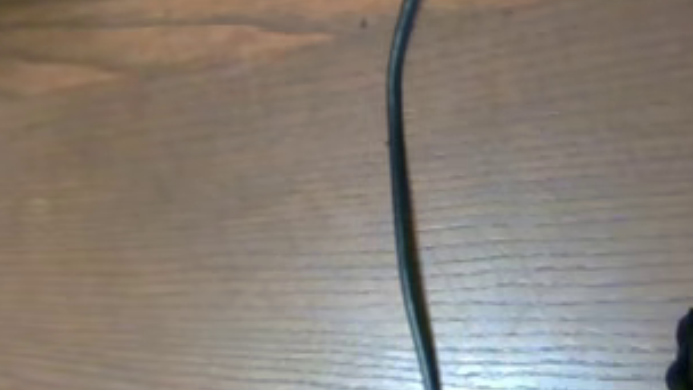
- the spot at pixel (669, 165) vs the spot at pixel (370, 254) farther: spot at pixel (370, 254)
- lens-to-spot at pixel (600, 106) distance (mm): 251
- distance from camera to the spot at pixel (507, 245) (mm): 267
